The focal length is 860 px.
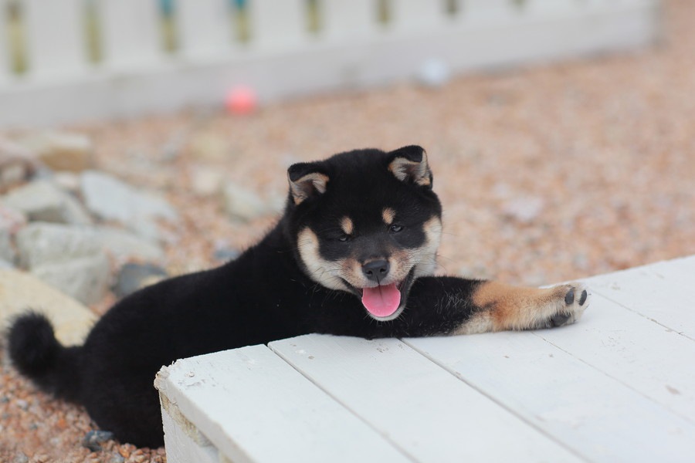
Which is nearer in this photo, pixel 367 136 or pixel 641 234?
pixel 641 234

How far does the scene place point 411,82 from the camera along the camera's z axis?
9445mm

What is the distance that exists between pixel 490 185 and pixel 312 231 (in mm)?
3752

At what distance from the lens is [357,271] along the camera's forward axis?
3.27 metres

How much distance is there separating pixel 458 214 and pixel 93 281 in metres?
2.77

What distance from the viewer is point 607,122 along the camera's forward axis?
8188 mm

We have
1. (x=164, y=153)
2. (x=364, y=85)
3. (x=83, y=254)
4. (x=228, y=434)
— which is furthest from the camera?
(x=364, y=85)

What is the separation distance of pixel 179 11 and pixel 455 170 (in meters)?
3.39

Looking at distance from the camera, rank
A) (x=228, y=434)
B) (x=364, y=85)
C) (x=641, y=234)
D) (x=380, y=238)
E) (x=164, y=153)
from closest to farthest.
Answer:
1. (x=228, y=434)
2. (x=380, y=238)
3. (x=641, y=234)
4. (x=164, y=153)
5. (x=364, y=85)

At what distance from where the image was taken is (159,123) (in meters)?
8.37

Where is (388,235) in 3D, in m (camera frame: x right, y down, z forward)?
(0.16, 0.02, 3.40)

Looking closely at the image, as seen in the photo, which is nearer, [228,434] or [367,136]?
[228,434]

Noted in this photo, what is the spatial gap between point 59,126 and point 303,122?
7.72 feet

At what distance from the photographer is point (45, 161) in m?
6.51

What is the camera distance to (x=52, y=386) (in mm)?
3758

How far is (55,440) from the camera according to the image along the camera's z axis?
3.64 meters

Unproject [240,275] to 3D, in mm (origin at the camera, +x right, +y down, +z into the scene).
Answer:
(-440, 179, 3520)

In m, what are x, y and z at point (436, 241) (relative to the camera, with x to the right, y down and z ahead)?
(0.38, 0.04, 3.60)

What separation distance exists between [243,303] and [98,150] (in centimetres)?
468

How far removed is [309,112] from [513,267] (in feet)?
12.1

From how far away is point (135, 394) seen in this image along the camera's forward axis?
11.1 ft

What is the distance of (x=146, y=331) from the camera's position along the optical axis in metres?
3.42

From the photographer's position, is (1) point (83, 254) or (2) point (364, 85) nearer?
(1) point (83, 254)
